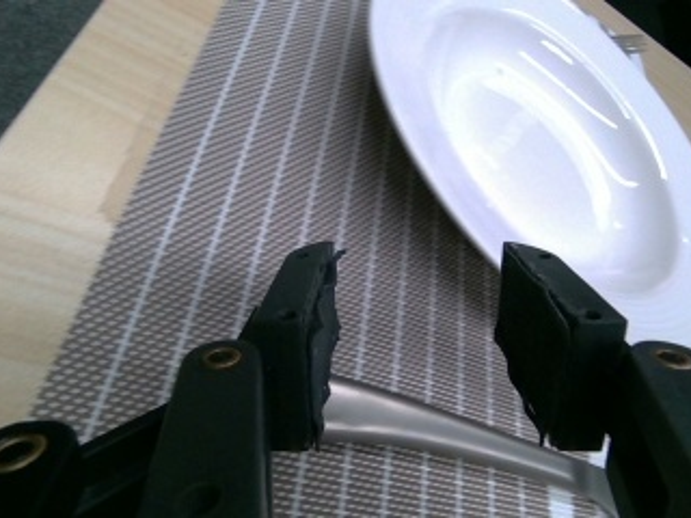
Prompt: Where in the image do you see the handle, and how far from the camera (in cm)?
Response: (441, 430), 13.8 centimeters

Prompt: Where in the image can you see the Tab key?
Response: Tab key not visible

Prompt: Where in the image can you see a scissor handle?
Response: no scissor handle in view

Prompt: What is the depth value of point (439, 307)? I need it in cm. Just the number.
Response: 16.7

